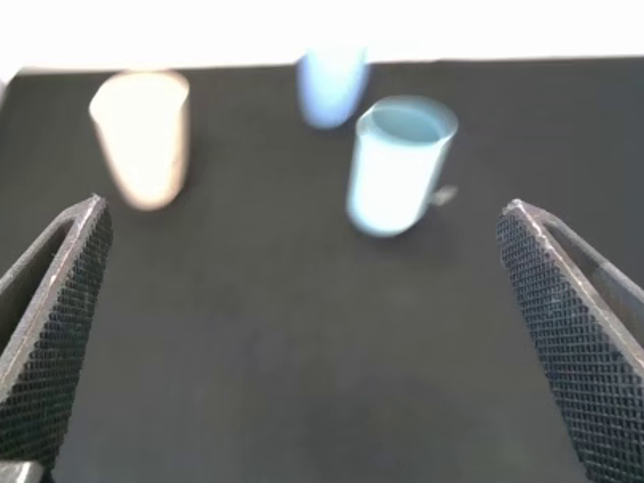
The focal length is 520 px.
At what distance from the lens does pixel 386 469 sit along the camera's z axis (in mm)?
332

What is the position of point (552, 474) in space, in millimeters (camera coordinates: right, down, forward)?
(143, 147, 343)

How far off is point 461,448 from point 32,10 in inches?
26.80

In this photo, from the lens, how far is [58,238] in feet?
0.340

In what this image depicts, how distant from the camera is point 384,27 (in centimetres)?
73.0

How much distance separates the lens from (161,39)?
672 millimetres

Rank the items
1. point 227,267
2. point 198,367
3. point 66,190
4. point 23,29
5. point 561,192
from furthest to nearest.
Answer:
point 23,29, point 561,192, point 66,190, point 227,267, point 198,367

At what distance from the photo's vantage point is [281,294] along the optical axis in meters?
0.425

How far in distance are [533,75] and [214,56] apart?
0.434 metres

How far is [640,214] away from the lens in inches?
21.25

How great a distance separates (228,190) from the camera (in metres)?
0.512

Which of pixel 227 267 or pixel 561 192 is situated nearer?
pixel 227 267

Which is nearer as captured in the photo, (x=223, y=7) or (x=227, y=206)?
(x=227, y=206)

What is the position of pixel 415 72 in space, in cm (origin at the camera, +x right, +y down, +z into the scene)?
(12.3, -22.7, 71.1)

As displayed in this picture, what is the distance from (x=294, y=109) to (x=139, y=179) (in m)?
0.237

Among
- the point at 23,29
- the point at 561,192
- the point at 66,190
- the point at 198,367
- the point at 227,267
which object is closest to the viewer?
the point at 198,367

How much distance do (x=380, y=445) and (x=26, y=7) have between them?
25.64 inches

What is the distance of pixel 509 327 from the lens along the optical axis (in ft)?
1.387

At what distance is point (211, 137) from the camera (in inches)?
22.68

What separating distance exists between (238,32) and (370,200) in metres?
0.372

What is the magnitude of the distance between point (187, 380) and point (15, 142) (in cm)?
37.9

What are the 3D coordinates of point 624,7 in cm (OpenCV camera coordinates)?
(42.2, -33.1, 78.1)

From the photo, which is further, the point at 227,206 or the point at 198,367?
the point at 227,206
